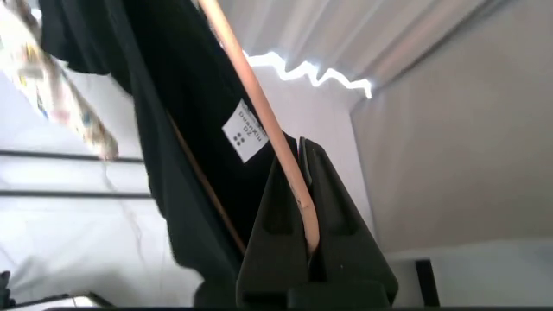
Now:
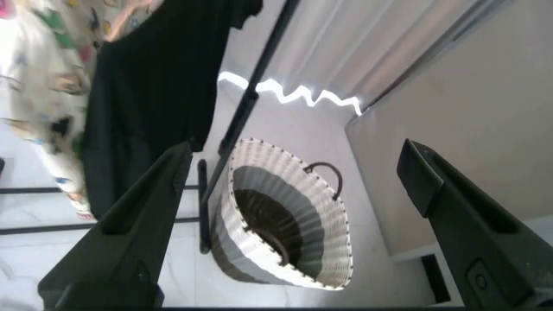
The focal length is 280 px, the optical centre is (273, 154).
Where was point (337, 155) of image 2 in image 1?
[337, 139]
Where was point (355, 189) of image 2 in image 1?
[352, 180]
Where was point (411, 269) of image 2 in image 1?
[401, 272]
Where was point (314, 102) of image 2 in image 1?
[318, 81]
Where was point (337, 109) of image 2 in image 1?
[345, 91]
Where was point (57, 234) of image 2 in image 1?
[24, 200]
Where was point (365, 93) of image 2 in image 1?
[378, 76]
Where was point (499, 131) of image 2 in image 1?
[519, 132]
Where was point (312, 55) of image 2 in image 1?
[317, 28]
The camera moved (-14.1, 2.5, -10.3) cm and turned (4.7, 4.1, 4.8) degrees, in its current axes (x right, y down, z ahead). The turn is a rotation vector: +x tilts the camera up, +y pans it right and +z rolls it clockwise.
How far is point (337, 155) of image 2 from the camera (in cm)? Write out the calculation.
Match in image 1: (337, 139)
Lens distortion: small
Without the rotation = (337, 139) rotated by (-4.7, -4.1, -4.8) degrees = (316, 158)
Disparity in x = 316 - 337 = -21 px
Pixels from centre = 316 - 273 = 43 px
Depth = (focal length × move right - pixels from centre × move ahead) / disparity = (280 × (-14.1) - 43 × (-10.3)) / (-21) = (-3948 - (-442.9)) / (-21) = -3505.1 / (-21) = 166.9 cm
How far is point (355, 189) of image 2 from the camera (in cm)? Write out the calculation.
Match in image 1: (352, 180)
Lens distortion: small
Without the rotation = (352, 180) rotated by (-4.7, -4.1, -4.8) degrees = (334, 197)
Disparity in x = 334 - 355 = -21 px
Pixels from centre = 334 - 273 = 61 px
Depth = (focal length × move right - pixels from centre × move ahead) / disparity = (280 × (-14.1) - 61 × (-10.3)) / (-21) = (-3948 - (-628.3)) / (-21) = -3319.7 / (-21) = 158.1 cm
